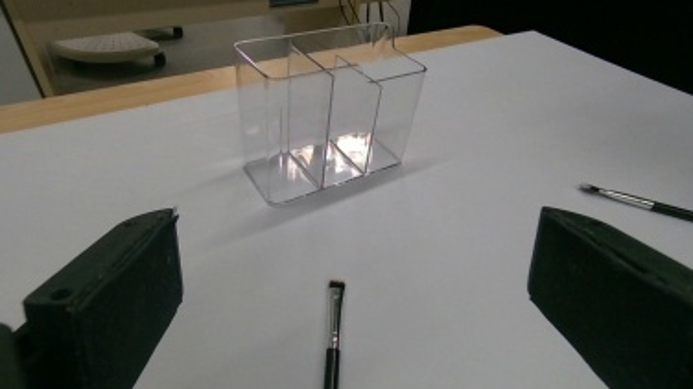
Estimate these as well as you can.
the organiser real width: 13.2 centimeters
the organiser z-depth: 25.0 centimeters
